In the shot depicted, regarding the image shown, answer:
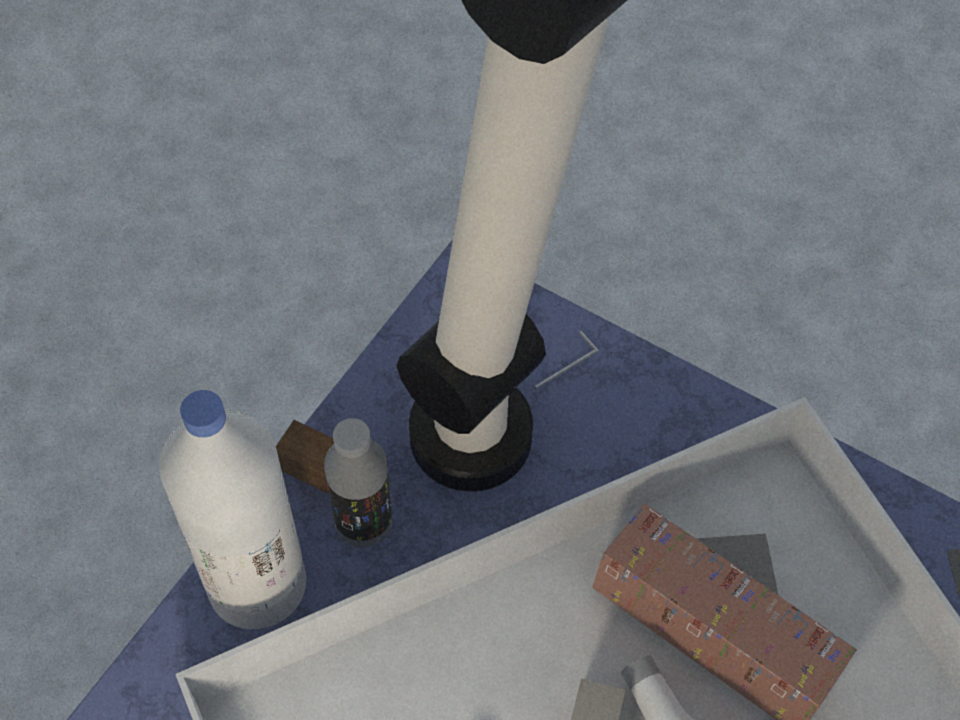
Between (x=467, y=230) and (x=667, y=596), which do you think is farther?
(x=667, y=596)

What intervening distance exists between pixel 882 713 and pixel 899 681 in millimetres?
34

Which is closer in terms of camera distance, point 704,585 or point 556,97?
point 556,97

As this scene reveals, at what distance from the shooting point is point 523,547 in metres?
1.24

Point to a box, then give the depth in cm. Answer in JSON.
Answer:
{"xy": [721, 617], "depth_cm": 115.7}

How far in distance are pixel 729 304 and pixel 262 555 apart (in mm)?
1288

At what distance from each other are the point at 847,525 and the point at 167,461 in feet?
2.04

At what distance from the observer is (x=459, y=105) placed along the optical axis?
2.46 m

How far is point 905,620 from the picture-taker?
4.054 ft

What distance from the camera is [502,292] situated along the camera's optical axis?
1041 mm

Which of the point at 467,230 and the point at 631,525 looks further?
the point at 631,525

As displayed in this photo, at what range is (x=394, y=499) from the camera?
1.30m

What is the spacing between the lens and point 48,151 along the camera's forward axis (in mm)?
2397

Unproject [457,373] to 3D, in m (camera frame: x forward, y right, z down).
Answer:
(1.157, -0.019, 0.011)

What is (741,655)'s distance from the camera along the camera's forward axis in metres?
1.15

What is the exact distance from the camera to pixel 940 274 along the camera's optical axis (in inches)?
89.67

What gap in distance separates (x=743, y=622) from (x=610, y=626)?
128 millimetres

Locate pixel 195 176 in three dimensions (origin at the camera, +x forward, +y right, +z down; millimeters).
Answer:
(2371, -481, -310)

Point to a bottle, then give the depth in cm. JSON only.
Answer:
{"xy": [234, 512], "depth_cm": 103.7}
